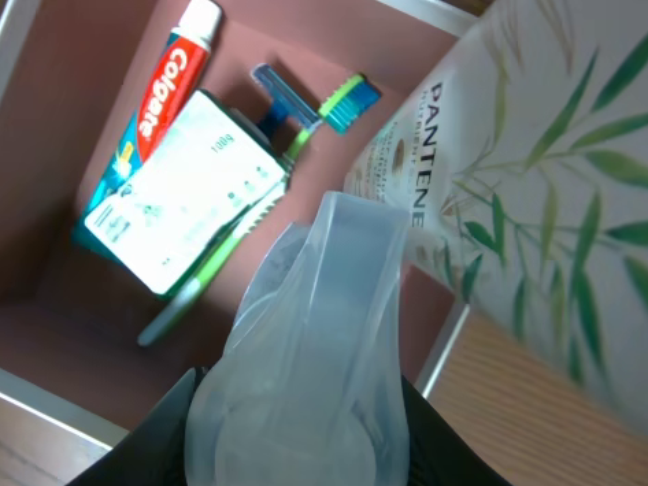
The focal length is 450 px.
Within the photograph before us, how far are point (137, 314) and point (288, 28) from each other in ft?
0.566

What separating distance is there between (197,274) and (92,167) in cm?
8.5

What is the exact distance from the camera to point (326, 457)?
0.236 ft

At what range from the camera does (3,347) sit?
181 millimetres

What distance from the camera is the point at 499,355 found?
250mm

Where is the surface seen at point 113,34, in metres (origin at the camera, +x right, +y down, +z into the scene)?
(-0.101, -0.100, 0.205)

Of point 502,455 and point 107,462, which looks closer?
point 107,462

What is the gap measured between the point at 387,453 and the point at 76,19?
199mm

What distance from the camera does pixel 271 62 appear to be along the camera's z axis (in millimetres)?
238

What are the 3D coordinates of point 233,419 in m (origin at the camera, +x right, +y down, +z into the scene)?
(-0.015, 0.029, 0.073)

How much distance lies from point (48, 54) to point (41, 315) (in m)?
0.135

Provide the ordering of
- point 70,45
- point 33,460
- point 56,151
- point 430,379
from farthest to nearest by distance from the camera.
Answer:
point 33,460 > point 56,151 > point 70,45 > point 430,379

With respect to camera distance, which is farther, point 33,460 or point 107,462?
point 33,460

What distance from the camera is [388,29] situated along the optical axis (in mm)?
182

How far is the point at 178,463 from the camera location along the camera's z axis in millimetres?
73

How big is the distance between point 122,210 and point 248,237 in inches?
2.67

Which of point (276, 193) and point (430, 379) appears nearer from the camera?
point (430, 379)

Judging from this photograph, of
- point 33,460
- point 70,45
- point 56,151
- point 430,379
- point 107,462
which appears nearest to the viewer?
point 107,462

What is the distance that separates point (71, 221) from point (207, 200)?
94mm

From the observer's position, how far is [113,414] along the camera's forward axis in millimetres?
173

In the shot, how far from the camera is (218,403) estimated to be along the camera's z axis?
0.247 ft

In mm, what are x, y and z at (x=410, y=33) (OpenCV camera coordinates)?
(34, -83, 178)

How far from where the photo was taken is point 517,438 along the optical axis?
0.823 feet
